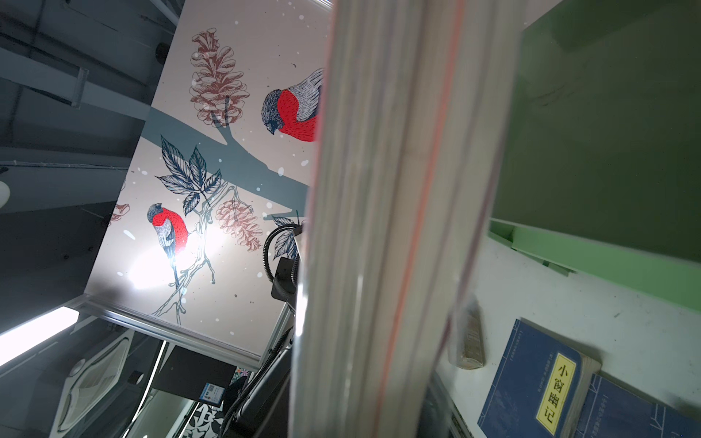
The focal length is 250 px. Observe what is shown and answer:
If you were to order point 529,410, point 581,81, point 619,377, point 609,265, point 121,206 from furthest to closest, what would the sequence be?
point 121,206, point 529,410, point 619,377, point 609,265, point 581,81

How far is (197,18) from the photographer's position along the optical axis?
670mm

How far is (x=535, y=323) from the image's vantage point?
411 millimetres

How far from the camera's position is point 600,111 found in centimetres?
14.8

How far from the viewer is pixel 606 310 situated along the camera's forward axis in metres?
0.331

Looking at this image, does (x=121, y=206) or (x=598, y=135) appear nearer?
(x=598, y=135)

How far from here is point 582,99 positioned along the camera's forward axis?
0.162 meters

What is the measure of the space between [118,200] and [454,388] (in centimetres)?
97.8

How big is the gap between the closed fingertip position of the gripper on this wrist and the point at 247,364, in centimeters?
85.6

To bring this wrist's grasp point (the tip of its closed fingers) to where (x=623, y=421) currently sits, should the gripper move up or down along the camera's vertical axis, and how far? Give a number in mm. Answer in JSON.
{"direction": "down", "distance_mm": 162}

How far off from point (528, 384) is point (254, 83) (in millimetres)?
873

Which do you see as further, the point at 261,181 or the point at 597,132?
the point at 261,181

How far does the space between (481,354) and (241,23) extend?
95.5 cm

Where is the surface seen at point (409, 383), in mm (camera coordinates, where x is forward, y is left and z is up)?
(61, -15, -39)

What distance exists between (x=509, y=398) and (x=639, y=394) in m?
0.159

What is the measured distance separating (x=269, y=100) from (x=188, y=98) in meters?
0.224

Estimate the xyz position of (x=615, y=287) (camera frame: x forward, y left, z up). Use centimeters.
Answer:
(33.2, -35.9, -9.1)

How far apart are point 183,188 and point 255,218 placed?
0.712ft

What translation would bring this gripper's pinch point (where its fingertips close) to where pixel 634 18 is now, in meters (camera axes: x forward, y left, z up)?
(0.057, -0.176, 0.164)

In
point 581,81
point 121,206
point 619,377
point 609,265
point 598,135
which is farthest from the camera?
point 121,206

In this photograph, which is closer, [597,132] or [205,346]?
[597,132]

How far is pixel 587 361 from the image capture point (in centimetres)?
31.3

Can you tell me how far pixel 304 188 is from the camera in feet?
2.497

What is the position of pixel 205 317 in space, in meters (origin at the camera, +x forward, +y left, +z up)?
(0.780, 0.455, -0.302)

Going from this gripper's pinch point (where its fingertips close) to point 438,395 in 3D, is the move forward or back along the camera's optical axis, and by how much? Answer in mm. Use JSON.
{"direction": "back", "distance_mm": 28}

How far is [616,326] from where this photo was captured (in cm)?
31.5

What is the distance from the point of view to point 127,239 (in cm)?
72.5
